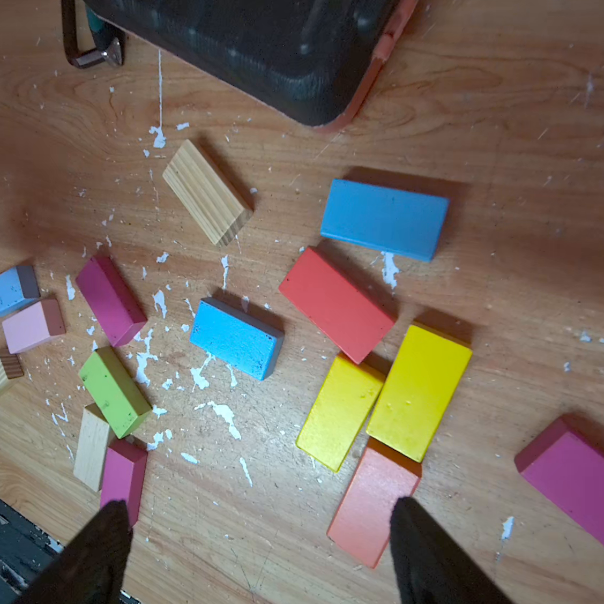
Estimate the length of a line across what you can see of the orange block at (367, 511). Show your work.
Physical size: about 6.4 cm
Endpoints: (347, 552), (398, 452)
Size in the image = sqrt((398 - 347)^2 + (552 - 452)^2) = 112 px
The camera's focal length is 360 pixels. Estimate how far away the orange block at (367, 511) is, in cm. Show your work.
Distance from the camera = focal length * physical size / size in the image = 360 * 6.4 / 112 = 20.6 cm
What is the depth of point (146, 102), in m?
0.258
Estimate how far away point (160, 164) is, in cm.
25.8
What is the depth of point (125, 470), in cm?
27.8
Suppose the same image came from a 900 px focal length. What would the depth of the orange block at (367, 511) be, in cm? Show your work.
Distance from the camera = focal length * physical size / size in the image = 900 * 6.4 / 112 = 51.4 cm
